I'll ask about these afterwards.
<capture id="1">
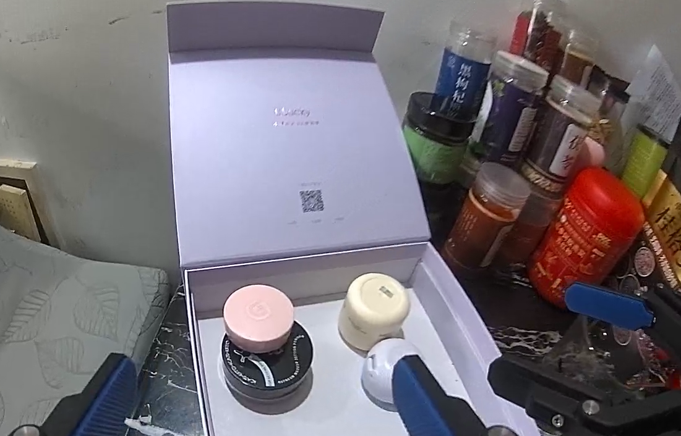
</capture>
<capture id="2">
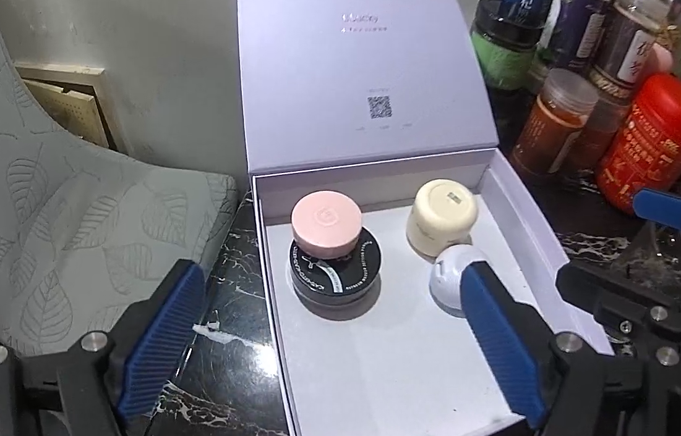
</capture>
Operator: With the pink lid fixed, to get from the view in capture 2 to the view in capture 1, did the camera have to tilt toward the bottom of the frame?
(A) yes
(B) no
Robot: B
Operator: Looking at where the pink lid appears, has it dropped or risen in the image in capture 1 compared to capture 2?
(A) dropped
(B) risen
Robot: A
